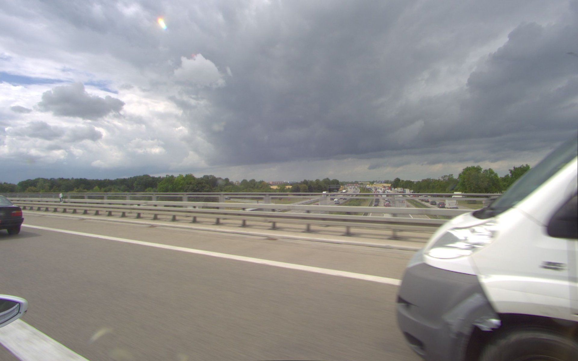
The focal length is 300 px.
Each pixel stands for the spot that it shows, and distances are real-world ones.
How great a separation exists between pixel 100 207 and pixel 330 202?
12.7 m

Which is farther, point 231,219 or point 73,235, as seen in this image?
point 231,219

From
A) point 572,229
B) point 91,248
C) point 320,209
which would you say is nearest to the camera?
point 572,229

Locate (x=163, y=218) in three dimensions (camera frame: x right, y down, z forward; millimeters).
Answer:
(-5794, 1426, 13561)

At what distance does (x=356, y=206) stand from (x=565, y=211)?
308 inches

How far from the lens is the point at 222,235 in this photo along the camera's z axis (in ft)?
31.2

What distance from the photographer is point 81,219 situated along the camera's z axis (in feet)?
47.1

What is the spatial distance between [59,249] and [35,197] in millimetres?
18506

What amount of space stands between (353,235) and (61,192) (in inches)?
867

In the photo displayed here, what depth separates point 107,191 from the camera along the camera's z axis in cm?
1768

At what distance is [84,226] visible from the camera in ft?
38.2

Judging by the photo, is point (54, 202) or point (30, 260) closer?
point (30, 260)

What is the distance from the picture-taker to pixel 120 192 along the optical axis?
17020mm

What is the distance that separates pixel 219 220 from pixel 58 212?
12.2 m

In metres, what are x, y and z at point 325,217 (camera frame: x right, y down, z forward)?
(1.07, 0.89, 8.69)

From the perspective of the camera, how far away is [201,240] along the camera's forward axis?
8596 millimetres

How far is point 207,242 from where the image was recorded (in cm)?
830

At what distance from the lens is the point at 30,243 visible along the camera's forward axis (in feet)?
26.7

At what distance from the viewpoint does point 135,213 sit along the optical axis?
1572 cm

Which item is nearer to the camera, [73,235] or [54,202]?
[73,235]

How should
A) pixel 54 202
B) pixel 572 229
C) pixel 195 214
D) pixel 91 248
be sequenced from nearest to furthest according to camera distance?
pixel 572 229
pixel 91 248
pixel 195 214
pixel 54 202

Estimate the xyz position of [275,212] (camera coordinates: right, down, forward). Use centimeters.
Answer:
(-46, 83, 969)

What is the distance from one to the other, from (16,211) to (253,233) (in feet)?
24.0
